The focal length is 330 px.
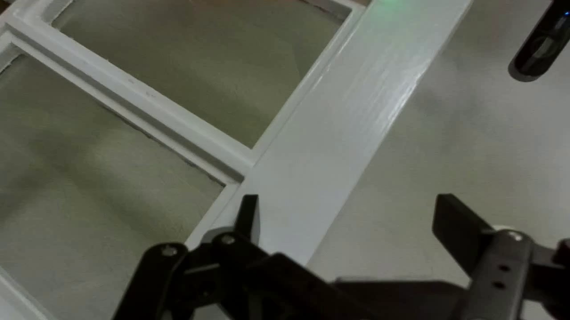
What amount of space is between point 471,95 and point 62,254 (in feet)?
1.64

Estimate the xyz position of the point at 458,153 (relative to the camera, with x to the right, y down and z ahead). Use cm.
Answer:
(20.7, -1.1, 39.5)

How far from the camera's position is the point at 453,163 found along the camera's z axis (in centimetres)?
38.7

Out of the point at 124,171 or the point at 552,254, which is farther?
the point at 124,171

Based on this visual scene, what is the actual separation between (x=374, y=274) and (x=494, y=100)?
298mm

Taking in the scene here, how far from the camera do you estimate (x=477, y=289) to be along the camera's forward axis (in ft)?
0.28

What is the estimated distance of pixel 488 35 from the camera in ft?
1.65

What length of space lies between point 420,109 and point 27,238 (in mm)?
444

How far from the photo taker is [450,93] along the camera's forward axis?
1.445 feet

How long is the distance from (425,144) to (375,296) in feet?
1.13

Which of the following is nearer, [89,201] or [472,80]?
[89,201]

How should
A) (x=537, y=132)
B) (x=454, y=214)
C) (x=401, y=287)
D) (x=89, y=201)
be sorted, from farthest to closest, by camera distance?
(x=537, y=132) > (x=89, y=201) > (x=454, y=214) > (x=401, y=287)

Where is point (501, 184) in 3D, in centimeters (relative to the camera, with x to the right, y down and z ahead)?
(24.7, 2.5, 37.7)

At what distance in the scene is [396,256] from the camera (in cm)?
32.9

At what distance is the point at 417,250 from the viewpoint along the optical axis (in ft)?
1.09

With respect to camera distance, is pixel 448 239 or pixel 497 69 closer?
pixel 448 239

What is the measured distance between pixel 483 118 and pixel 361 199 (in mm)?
210

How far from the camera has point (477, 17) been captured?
521mm

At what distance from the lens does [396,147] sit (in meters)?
0.39

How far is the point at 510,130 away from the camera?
0.42 meters

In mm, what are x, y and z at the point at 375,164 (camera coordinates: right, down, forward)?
(102, 3, 379)

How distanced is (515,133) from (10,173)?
0.56 metres

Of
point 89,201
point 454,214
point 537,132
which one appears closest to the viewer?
point 454,214
